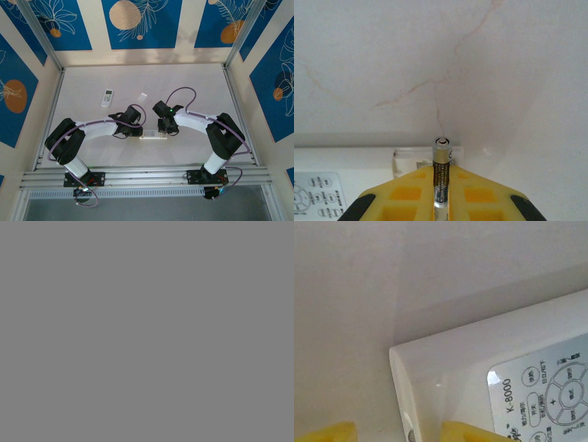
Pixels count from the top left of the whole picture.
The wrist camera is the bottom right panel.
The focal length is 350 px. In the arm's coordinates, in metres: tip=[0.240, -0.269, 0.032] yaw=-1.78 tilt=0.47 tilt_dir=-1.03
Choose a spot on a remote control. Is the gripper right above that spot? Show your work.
Remote control: pixel (554, 384)
Spot straight below the gripper: (381, 416)
Gap right in the image ≈ 0.048 m
Gap up in the image ≈ 0.010 m
Image right, in the arm's axes = (cos(yaw), sin(yaw)) = (cos(-1.78), sin(-1.78)) = (-0.208, -0.978)
Image up, in the arm's axes = (-sin(yaw), cos(yaw)) = (0.978, -0.208)
Move = gap right × image right + gap up × image up = 0.048 × (-0.208, -0.978) + 0.010 × (0.978, -0.208) = (0.000, -0.049) m
Target = tip + move = (0.240, -0.269) + (0.000, -0.049) = (0.240, -0.318) m
Length of the move = √(0.000² + (-0.049)²) = 0.049 m
Lined up (within 0.02 m)? 0.049 ≥ 0.02, so no
